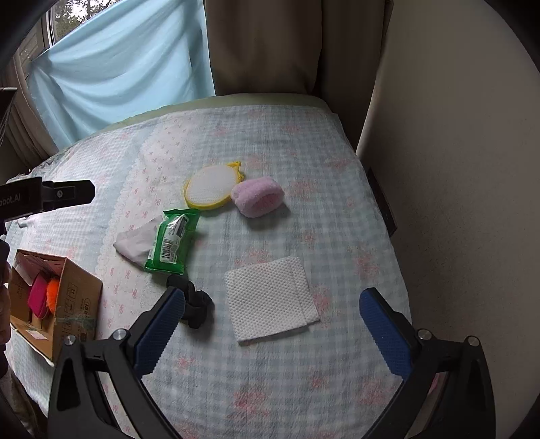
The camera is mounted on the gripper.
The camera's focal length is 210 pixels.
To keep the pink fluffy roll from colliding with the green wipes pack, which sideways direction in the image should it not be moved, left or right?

left

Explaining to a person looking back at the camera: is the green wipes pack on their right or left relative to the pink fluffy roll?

right

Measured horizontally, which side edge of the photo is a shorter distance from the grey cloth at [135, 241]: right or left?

left

